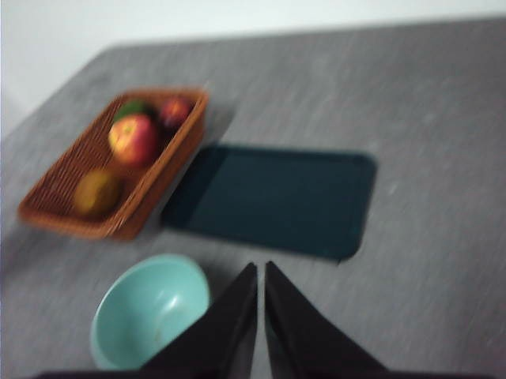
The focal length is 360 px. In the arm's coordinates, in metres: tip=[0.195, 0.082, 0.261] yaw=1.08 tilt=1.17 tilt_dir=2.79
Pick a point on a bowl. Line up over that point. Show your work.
Bowl: at (149, 310)
Where the gripper would land: below the picture
Offset right in the picture ≈ -0.197 m
Offset up in the picture ≈ 0.114 m
Picture right, in the arm's axes = (cos(yaw), sin(yaw)) = (cos(1.08), sin(1.08)) = (0.471, 0.882)
Picture up, in the arm's axes = (-sin(yaw), cos(yaw)) = (-0.882, 0.471)
Move = offset right · picture right + offset up · picture up = -0.197 · (0.471, 0.882) + 0.114 · (-0.882, 0.471) = (-0.193, -0.120) m
Goal = tip + move = (0.195, 0.082) + (-0.193, -0.120) = (0.002, -0.038) m
Length of the move = √((-0.193)² + (-0.120)²) = 0.227 m
Lined up before the move (within 0.02 m)? 0.227 ≥ 0.02, so no
